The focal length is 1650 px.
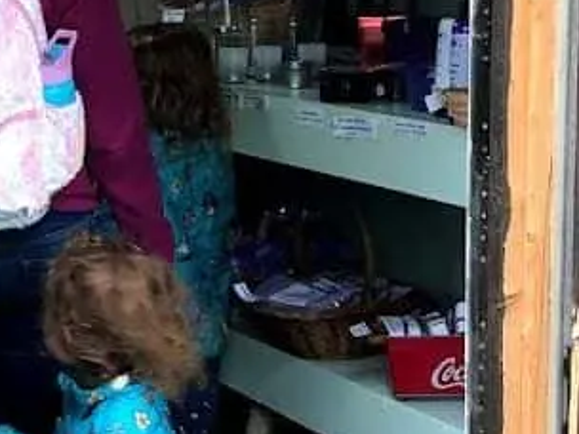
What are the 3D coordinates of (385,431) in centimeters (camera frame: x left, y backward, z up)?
(-18, -317, -41)

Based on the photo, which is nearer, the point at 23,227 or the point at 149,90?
the point at 23,227

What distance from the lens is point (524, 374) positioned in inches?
76.4

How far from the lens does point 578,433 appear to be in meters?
1.92

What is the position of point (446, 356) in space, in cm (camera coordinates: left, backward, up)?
(-30, -314, -27)

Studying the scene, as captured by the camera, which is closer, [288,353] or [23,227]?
[23,227]

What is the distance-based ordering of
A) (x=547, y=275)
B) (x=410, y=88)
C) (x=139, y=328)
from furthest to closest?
(x=410, y=88) → (x=139, y=328) → (x=547, y=275)

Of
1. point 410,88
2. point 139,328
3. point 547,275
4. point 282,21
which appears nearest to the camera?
point 547,275

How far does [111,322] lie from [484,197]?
0.74 meters

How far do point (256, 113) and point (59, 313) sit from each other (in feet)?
3.67

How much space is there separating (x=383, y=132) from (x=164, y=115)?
1.81ft

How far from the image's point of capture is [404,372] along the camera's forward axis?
10.3 feet

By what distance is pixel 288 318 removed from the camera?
3.43m

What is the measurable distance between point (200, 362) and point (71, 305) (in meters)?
0.28

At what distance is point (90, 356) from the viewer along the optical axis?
2.46 meters

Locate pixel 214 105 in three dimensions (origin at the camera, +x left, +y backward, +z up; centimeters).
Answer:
(16, -345, 23)

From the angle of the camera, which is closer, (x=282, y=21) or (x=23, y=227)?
(x=23, y=227)

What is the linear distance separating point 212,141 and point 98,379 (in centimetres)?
107

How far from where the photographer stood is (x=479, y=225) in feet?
6.41

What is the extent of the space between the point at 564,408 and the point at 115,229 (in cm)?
109

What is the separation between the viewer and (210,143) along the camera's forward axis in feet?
11.4

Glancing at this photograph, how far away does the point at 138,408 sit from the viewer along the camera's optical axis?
248 centimetres

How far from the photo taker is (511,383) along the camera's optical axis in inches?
76.5
